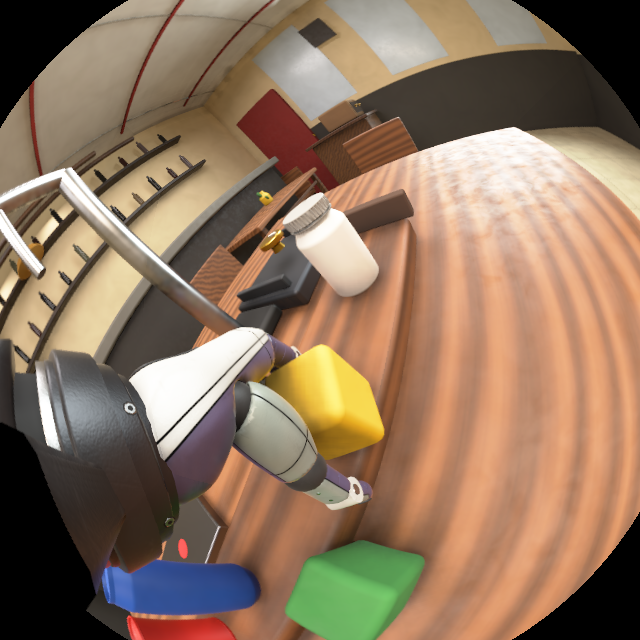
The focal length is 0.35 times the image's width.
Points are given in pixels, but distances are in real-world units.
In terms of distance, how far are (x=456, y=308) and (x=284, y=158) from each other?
4231 mm

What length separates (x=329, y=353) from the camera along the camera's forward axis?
13.2 centimetres

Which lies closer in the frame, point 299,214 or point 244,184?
point 299,214

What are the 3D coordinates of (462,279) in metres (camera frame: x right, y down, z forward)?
(0.162, -0.046, 0.217)

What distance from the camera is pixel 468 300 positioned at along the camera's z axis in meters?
0.20

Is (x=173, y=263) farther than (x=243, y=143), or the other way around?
(x=243, y=143)

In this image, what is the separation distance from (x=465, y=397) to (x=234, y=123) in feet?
15.80

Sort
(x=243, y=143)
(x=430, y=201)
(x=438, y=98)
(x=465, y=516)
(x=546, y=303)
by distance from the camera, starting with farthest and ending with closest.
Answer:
(x=243, y=143) > (x=438, y=98) > (x=430, y=201) > (x=546, y=303) > (x=465, y=516)

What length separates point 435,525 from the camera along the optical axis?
0.10 metres

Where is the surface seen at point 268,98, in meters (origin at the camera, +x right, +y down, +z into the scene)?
(-0.817, -3.512, 2.259)

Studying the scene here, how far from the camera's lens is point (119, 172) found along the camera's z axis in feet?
5.06

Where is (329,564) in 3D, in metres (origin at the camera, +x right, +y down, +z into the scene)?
(0.005, 0.139, 0.073)

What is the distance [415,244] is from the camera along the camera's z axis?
11.27 inches

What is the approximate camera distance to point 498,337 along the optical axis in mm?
158

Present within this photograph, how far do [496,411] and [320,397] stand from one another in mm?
142

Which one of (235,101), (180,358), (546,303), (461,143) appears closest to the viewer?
(180,358)

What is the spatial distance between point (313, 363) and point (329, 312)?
141mm

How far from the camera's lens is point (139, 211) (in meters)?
1.86

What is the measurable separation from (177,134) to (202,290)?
3.34m

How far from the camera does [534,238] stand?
0.559 feet

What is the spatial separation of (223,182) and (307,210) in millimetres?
3789

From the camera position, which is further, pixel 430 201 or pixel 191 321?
pixel 191 321

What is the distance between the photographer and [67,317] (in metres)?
1.29
